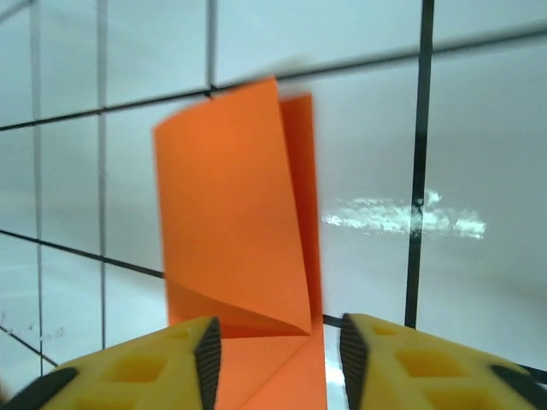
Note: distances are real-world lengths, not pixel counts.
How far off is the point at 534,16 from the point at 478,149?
3.9 cm

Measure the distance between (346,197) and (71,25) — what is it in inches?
9.55

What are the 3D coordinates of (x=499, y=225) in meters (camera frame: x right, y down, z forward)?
(0.070, 0.005, 0.104)

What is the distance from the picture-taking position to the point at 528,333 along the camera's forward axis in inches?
3.97

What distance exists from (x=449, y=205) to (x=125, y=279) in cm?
19.2

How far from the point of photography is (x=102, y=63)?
222 millimetres

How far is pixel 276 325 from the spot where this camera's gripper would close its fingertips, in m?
0.061

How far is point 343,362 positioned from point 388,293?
0.137ft

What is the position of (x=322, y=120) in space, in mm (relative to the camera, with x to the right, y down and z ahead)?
(20, -36, 135)

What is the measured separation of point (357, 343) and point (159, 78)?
17.5cm

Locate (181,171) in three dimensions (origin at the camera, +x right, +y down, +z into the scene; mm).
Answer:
(-49, -20, 182)

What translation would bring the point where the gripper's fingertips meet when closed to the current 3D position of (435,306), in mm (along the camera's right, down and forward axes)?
(54, -1, 22)

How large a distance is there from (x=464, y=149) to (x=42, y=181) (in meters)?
0.305

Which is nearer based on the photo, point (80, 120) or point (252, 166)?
point (252, 166)

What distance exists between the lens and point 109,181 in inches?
8.73

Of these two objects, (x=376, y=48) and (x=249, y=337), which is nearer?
(x=376, y=48)

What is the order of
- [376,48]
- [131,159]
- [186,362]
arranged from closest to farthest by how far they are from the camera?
[186,362] → [376,48] → [131,159]

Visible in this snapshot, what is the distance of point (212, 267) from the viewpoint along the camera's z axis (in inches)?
6.78

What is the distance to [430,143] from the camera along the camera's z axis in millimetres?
114

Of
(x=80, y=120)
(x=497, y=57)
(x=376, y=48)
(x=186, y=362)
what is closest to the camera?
(x=186, y=362)

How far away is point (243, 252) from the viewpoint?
0.161m

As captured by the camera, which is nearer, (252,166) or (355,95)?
(355,95)

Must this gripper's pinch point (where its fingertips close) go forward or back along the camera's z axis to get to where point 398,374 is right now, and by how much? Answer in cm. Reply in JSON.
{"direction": "back", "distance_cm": 3.3}

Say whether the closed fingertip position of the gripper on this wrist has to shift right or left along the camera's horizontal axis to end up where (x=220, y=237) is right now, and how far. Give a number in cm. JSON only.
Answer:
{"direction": "left", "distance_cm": 2.9}

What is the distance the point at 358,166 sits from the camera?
0.128 meters

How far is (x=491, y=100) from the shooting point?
0.103 meters

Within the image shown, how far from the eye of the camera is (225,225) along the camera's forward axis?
0.166 metres
